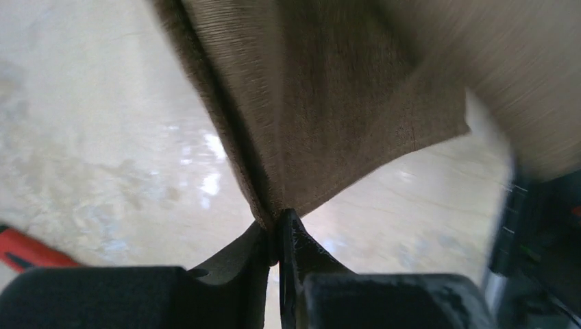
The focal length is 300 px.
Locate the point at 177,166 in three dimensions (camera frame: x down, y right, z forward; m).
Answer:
(0.000, -0.102, 0.255)

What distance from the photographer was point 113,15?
0.719 ft

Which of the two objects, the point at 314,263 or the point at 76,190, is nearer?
the point at 314,263

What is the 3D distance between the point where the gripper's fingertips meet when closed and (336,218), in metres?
0.129

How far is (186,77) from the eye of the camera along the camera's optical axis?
0.231 m

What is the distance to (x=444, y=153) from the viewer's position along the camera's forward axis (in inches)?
9.71

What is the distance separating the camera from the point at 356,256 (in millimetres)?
279

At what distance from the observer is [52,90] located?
237mm

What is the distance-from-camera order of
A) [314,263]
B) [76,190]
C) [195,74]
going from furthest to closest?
[76,190] → [195,74] → [314,263]

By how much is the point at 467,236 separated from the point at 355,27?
0.210m

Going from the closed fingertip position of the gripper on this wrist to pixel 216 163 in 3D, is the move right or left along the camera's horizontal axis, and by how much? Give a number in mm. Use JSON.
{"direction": "left", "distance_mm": 60}

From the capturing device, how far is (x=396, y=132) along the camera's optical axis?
0.760 feet

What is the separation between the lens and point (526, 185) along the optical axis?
25.2 centimetres

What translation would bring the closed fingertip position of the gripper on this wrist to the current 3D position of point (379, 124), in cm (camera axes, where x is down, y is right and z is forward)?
(-5.8, 7.3, 8.0)

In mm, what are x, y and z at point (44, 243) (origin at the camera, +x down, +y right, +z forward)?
(74, -243, 282)

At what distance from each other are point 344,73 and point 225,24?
117 mm

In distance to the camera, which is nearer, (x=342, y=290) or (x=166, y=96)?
(x=342, y=290)

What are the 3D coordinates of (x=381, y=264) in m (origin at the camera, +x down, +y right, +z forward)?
(0.092, 0.083, 0.281)

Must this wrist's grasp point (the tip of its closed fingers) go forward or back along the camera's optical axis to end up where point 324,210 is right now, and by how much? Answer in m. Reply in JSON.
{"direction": "forward", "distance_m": 0.116}

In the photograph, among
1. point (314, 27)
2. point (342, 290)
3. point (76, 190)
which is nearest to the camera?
point (342, 290)

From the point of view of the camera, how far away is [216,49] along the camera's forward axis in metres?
0.121

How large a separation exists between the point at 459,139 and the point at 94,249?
1.143ft

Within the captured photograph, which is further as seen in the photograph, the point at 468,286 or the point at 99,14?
the point at 99,14

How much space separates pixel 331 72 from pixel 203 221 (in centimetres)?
17.3

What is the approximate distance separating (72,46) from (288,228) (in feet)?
0.770

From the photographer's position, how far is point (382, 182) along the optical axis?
0.837 feet

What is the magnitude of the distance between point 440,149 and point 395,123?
0.050m
